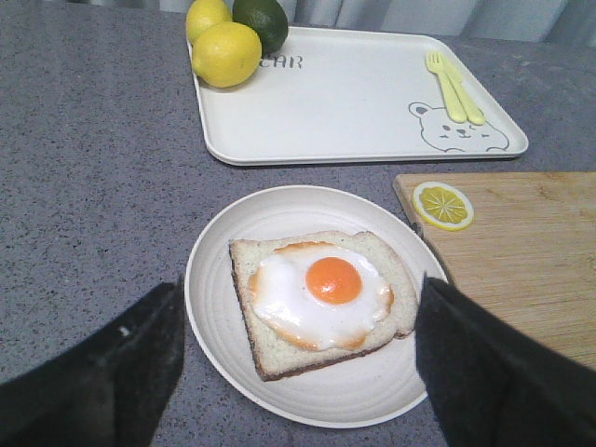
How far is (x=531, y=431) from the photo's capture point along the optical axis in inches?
2.78

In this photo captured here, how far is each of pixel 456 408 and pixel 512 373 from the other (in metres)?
0.020

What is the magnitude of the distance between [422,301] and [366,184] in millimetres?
355

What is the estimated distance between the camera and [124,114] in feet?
1.497

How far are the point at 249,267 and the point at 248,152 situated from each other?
6.00 inches

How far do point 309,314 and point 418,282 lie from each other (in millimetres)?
103

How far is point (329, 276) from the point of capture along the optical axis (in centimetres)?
33.6

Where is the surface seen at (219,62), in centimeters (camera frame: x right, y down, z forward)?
(-8.3, -14.6, 47.7)

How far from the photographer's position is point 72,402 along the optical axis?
0.218 feet

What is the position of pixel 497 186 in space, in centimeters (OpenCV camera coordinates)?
(20.4, -1.7, 47.0)

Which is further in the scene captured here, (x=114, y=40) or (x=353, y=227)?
(x=114, y=40)

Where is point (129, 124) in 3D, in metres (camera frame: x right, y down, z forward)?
(-0.165, -0.077, 0.448)

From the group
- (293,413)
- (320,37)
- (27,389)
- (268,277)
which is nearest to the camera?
(27,389)

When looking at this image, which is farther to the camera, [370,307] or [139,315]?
[370,307]

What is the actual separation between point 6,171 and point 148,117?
13.4 centimetres

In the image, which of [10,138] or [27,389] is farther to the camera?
[10,138]

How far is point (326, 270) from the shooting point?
1.110ft

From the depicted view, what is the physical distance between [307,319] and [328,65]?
385 mm

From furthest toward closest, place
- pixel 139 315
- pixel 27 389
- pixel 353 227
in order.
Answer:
pixel 353 227, pixel 139 315, pixel 27 389

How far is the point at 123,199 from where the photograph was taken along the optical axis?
38.3cm

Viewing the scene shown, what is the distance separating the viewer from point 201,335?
0.960ft

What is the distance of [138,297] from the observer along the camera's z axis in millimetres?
326

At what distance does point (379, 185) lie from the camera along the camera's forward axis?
1.503 ft
